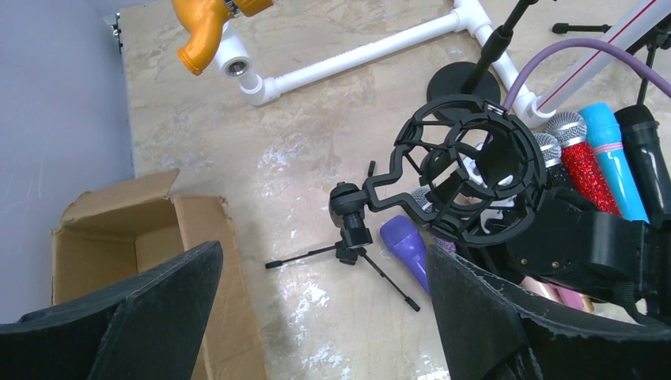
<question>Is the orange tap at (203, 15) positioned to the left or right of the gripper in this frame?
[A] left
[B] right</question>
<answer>A</answer>
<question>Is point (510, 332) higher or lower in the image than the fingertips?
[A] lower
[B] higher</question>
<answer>A</answer>
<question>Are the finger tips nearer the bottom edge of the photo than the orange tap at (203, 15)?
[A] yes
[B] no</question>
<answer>A</answer>
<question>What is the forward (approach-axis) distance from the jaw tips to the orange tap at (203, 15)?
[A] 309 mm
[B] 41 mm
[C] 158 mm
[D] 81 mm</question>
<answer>C</answer>
